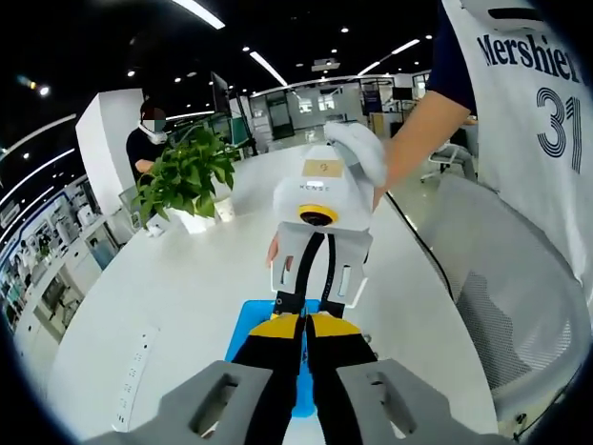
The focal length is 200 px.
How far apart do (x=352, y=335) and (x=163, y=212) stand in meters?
0.683

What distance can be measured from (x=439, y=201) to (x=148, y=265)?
2.803 ft

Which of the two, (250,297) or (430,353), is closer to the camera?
(430,353)

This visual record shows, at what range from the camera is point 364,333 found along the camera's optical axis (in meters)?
0.252

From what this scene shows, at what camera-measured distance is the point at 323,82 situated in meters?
4.794

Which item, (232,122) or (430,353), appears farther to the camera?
(232,122)

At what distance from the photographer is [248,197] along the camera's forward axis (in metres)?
0.830

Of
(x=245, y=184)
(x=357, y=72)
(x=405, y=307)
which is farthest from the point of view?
(x=357, y=72)

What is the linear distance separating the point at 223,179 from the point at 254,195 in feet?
0.852

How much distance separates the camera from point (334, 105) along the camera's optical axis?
200.45 inches

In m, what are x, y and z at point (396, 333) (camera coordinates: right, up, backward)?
(0.144, -0.161, -0.235)

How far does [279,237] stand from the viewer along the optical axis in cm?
18.8

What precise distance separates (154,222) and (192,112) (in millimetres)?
5183

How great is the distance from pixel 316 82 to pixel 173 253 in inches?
237.86

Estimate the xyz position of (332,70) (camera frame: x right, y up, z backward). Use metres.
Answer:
(0.983, 4.389, -4.506)

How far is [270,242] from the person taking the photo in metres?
0.512

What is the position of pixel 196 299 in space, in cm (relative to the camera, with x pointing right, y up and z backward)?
(-22.0, -16.8, -38.1)

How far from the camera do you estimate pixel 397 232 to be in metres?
0.425

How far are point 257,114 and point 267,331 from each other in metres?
6.412

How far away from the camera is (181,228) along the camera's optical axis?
0.734 m

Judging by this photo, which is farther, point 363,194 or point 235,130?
point 235,130

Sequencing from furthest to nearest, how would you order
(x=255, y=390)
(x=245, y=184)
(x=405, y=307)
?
(x=245, y=184), (x=405, y=307), (x=255, y=390)

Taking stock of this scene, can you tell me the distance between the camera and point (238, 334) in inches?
9.69
